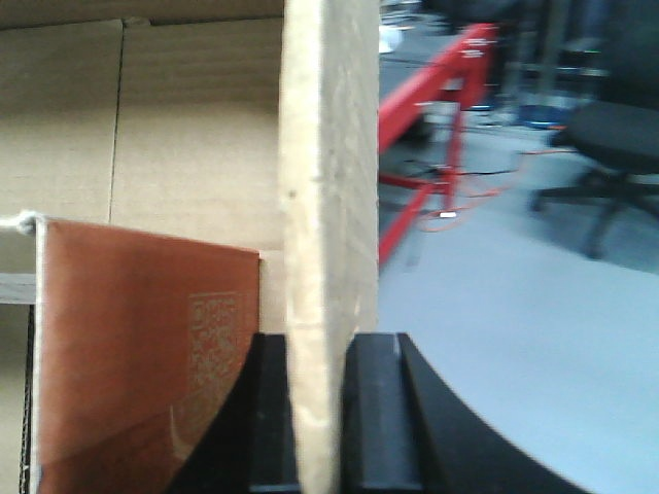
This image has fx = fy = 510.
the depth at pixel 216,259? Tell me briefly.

Relative to the camera, pixel 216,259 sits at a depth of 21.3 cm.

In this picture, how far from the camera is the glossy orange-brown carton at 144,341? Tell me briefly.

The glossy orange-brown carton at 144,341 is at a depth of 15.7 cm.

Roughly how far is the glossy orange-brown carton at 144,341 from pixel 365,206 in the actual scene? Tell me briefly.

The real-world distance between the glossy orange-brown carton at 144,341 and pixel 365,206 is approximately 7.9 cm.

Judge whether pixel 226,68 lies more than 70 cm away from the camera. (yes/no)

No.

